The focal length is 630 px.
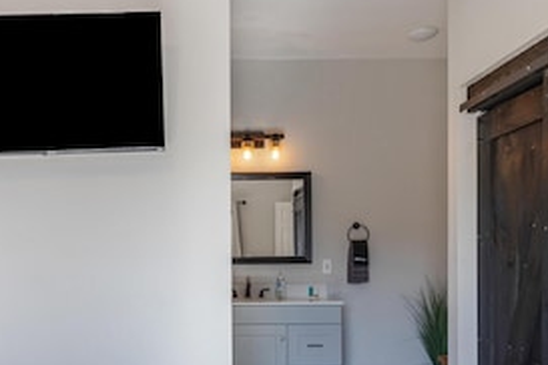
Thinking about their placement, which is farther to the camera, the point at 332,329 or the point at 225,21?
the point at 332,329

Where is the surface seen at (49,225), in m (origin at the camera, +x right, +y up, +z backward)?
(-0.98, -0.19, -2.62)

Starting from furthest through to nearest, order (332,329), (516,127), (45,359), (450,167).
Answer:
1. (332,329)
2. (450,167)
3. (516,127)
4. (45,359)

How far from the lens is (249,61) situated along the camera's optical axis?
5.07 metres

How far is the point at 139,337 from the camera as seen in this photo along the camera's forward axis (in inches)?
103

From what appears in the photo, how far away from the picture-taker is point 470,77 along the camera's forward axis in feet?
10.9

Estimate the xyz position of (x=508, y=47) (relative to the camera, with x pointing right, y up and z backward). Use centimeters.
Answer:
(98, 56, -296)

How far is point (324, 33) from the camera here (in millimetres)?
4656

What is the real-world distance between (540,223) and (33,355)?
2.21 meters

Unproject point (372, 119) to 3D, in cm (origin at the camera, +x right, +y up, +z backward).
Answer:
(73, 47, -517)

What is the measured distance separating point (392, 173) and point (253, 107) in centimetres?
120

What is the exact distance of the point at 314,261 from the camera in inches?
196

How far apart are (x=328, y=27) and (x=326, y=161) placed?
3.45 ft

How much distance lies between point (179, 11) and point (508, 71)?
1453mm

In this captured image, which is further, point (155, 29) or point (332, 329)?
point (332, 329)

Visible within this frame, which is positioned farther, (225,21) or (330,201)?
(330,201)

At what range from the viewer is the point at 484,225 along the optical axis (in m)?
3.30

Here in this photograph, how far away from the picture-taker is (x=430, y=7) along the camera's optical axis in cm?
429

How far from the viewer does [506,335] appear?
3.06 metres

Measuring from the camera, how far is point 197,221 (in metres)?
2.70

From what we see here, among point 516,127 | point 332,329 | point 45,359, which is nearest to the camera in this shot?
point 45,359

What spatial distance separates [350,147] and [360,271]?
979 mm

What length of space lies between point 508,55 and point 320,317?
224 centimetres
